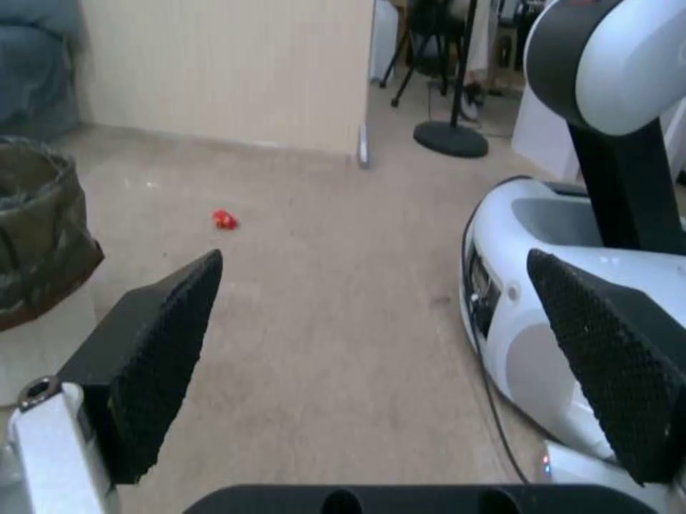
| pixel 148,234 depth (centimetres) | 93.9 |
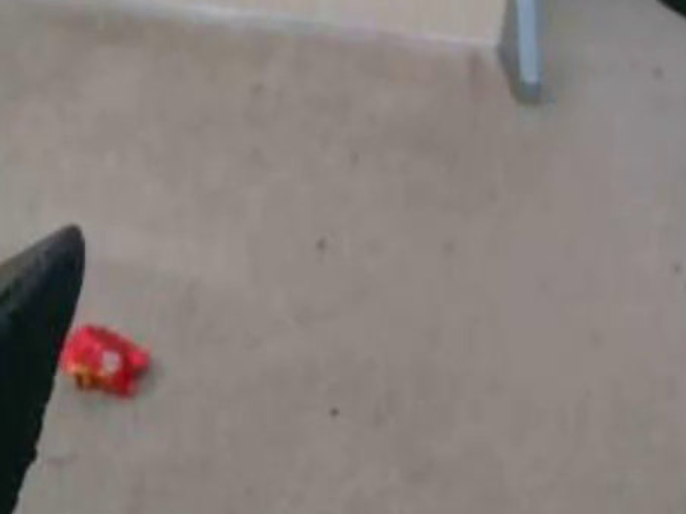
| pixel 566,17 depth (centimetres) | 123.3 |
